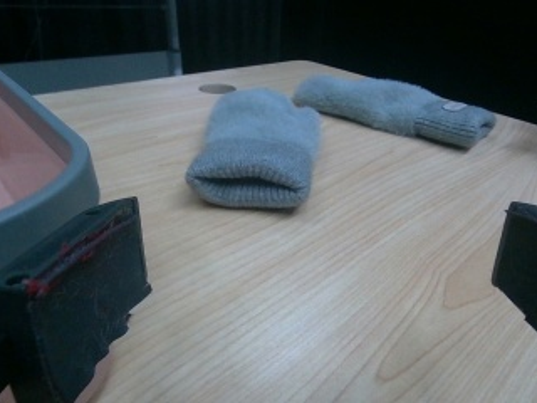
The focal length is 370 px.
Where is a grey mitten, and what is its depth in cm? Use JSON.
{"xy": [249, 172], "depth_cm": 23.3}
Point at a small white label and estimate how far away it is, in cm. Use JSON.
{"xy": [452, 104], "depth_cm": 37.8}
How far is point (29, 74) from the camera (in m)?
1.068
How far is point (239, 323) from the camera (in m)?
0.169
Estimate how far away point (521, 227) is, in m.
0.082
